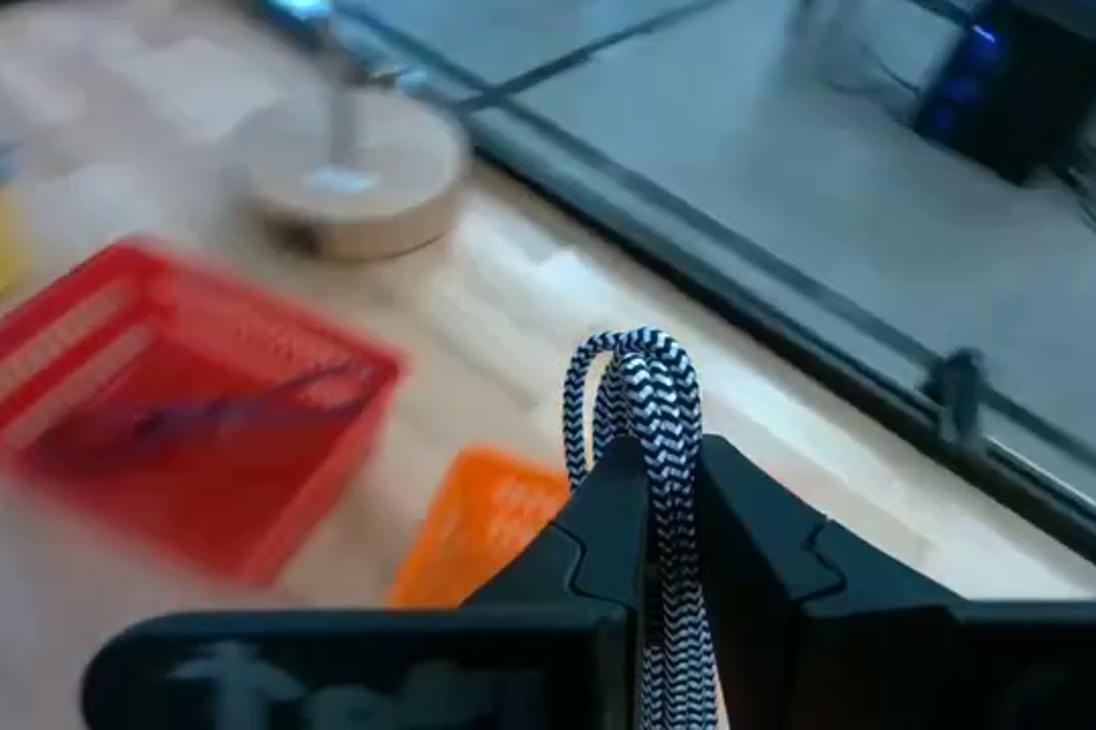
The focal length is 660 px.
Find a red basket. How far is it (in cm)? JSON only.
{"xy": [145, 331], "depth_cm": 31.9}
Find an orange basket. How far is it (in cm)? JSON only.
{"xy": [502, 497], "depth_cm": 25.5}
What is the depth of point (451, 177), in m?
0.407
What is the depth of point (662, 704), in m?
0.105
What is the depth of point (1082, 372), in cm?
174.7
